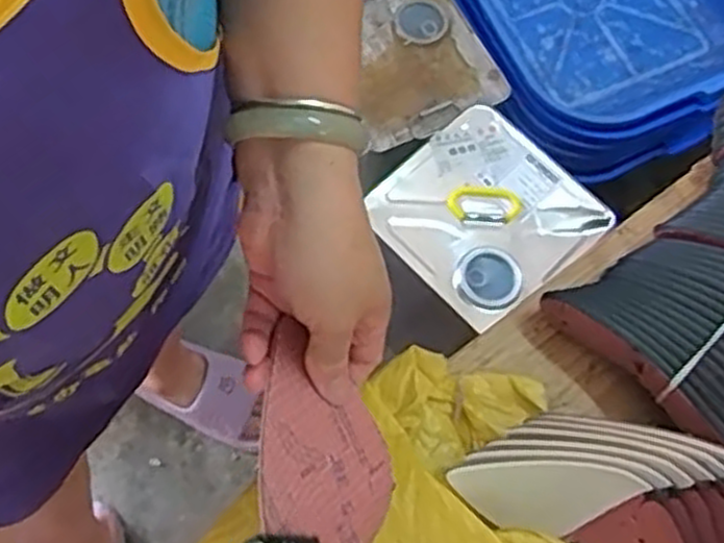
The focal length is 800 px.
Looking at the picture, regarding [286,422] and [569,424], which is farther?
[569,424]

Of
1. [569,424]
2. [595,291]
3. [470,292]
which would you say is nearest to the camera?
[569,424]

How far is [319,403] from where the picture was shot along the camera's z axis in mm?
421

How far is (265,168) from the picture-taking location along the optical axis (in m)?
0.365

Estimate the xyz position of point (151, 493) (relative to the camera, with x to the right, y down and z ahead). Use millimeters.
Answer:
(-307, 318, 1178)

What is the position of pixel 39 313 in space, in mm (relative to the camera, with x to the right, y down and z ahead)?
(-119, 15, 290)

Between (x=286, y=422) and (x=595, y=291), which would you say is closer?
(x=286, y=422)

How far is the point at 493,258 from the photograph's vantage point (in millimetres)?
968

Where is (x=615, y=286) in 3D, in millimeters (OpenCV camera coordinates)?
(172, 8, 558)

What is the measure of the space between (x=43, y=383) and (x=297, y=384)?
13.2cm

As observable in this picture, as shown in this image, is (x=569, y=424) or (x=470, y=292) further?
(x=470, y=292)

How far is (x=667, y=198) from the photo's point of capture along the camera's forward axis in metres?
0.621

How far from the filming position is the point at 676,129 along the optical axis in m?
1.160

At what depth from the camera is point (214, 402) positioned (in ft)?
3.847

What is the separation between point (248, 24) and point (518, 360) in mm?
335

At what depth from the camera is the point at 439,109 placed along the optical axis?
1080 millimetres

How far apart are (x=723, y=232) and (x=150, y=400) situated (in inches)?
34.35

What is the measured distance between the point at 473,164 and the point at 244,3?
2.267ft

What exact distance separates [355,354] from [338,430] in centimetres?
4.0

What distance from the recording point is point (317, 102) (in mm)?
354

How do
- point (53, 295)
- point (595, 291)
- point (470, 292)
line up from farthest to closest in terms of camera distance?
point (470, 292)
point (595, 291)
point (53, 295)

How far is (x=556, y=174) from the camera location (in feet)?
3.316

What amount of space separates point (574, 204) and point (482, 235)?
12.5cm
